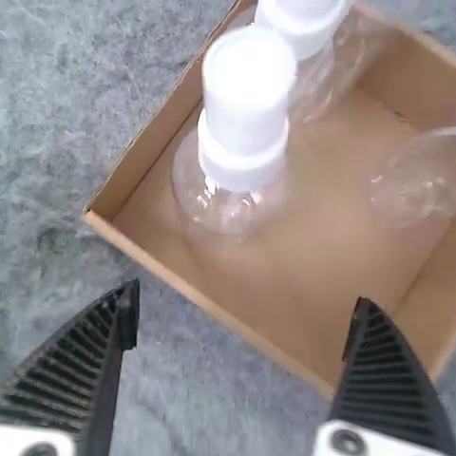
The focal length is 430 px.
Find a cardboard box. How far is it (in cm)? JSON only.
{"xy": [283, 289], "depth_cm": 22.4}
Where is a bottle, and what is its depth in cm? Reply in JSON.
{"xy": [229, 178], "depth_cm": 10.9}
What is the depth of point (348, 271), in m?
0.227
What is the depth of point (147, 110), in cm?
24.0
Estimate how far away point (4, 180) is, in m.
0.230
